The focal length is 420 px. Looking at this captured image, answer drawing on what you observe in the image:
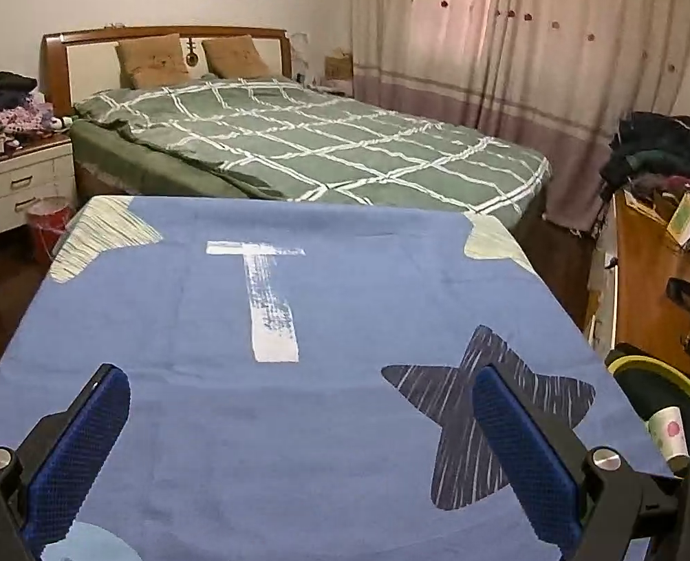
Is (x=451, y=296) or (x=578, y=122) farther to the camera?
(x=578, y=122)

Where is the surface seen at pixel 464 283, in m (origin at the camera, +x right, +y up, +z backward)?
(0.149, -0.005, -0.516)

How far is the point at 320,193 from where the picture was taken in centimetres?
117.8

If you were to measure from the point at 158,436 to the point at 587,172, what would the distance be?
10.421ft

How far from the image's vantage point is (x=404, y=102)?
3.31 m

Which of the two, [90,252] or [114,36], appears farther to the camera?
[114,36]

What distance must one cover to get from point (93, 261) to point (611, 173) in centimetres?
267.8

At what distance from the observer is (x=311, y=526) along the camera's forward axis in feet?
0.78

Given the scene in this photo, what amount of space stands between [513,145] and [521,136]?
787mm

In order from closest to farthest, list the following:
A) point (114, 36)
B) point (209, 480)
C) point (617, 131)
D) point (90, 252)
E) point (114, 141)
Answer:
point (209, 480)
point (90, 252)
point (114, 141)
point (114, 36)
point (617, 131)

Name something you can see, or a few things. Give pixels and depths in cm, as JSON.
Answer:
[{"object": "blue cloth", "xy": [299, 351], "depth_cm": 37.6}]

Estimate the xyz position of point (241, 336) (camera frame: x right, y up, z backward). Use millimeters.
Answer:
(-94, -53, -381)

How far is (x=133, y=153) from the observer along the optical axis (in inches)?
58.66

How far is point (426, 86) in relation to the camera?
3.17 meters

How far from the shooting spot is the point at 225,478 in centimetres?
25.6

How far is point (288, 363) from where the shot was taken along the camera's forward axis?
36.2 cm

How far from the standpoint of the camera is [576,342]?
448 millimetres

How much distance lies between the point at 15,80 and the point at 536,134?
10.861 ft
